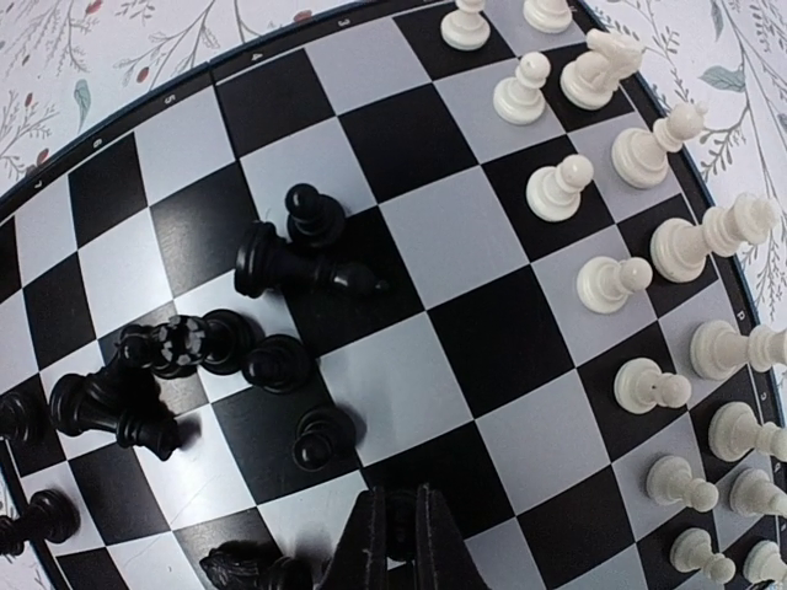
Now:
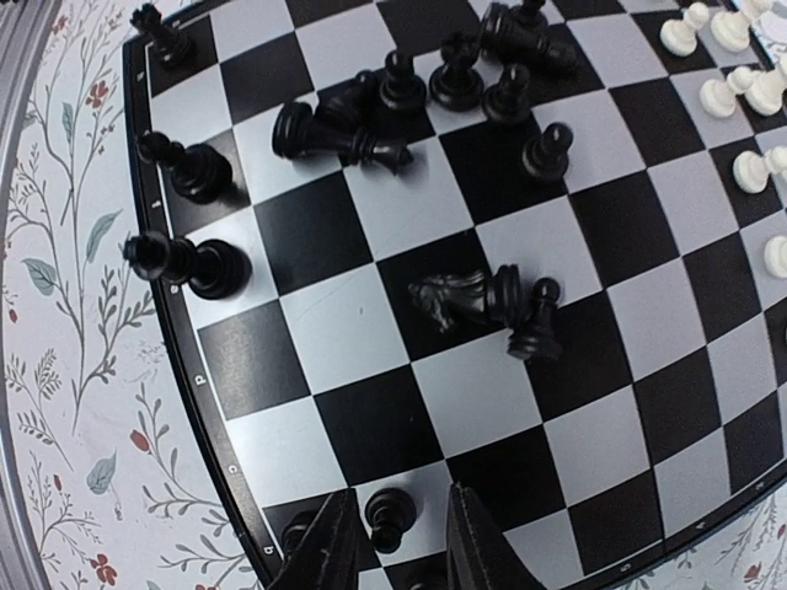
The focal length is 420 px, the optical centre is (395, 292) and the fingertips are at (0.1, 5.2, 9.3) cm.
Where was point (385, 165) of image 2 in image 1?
[151, 450]
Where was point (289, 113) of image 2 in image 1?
[59, 394]
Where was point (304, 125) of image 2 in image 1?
[74, 405]
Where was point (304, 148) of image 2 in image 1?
[78, 427]
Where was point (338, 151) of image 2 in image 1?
[110, 432]
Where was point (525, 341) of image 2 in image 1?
out of view
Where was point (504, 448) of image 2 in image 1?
out of view
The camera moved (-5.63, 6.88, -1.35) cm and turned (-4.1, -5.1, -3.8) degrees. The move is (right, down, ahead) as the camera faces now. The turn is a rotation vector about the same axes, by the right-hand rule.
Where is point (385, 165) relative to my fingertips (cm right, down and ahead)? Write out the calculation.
Same point in image 1: (151, 450)
Lens distortion: too large to triangulate
Estimated depth ≈ 11.8 cm
Right of the camera = (x − centre x) × depth / focal length = (385 − 395) × 11.8 / 420 = -0.3 cm
Down from the camera = (y − centre y) × depth / focal length = (165 − 292) × 11.8 / 420 = -3.6 cm
Offset = (right, down, depth) − fingertips = (-0.3, -3.6, 11.8) − (0.1, 5.2, 9.3) = (-0.4, -8.8, 2.5) cm
Between the fingers? no
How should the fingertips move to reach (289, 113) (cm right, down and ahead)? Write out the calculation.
Same point in image 1: (59, 394)
Lens distortion: too large to triangulate
Estimated depth ≈ 11.1 cm
Right of the camera ≈ -3.0 cm
Down from the camera ≈ -5.1 cm
Offset = (right, down, depth) − fingertips = (-3.0, -5.1, 11.1) − (0.1, 5.2, 9.3) = (-3.1, -10.3, 1.8) cm
Between the fingers? no
